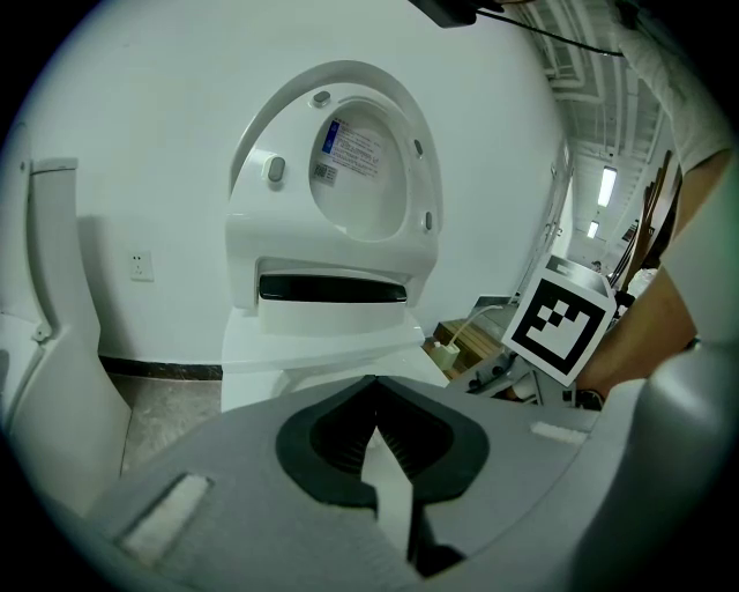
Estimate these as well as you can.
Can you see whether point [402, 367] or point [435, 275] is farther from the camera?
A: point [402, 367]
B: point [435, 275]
B
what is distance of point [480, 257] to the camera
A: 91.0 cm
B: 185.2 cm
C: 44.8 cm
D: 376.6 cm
A
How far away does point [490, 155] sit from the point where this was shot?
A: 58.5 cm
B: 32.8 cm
A
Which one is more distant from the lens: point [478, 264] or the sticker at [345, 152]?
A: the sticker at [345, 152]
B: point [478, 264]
B
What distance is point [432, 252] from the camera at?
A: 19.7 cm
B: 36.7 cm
B
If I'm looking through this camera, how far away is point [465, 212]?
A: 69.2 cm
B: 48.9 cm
A
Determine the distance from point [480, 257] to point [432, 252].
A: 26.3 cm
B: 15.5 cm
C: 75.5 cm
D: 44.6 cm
C
